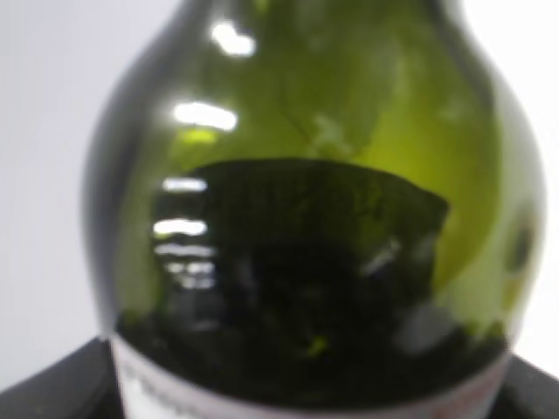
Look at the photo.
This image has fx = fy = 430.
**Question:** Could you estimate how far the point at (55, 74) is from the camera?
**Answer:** 297 mm

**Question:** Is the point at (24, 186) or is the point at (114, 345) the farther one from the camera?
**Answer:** the point at (24, 186)

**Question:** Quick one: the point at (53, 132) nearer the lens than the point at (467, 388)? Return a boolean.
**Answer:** false

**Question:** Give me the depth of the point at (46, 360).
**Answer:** 322 mm

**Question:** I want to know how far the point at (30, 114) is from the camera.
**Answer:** 292 mm

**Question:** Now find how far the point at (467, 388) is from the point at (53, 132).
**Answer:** 304 mm

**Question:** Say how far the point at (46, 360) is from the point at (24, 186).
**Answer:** 132 mm

